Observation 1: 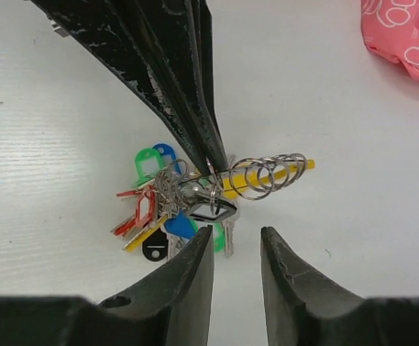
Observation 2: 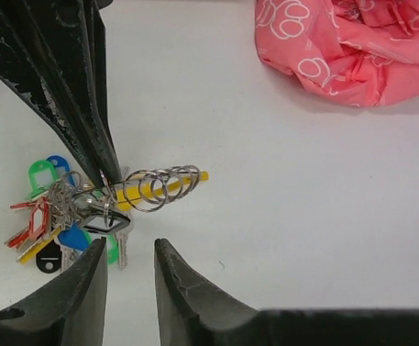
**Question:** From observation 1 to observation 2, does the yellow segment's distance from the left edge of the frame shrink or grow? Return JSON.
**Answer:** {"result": "shrink"}

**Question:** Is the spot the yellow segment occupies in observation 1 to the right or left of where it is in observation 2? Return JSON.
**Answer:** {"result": "right"}

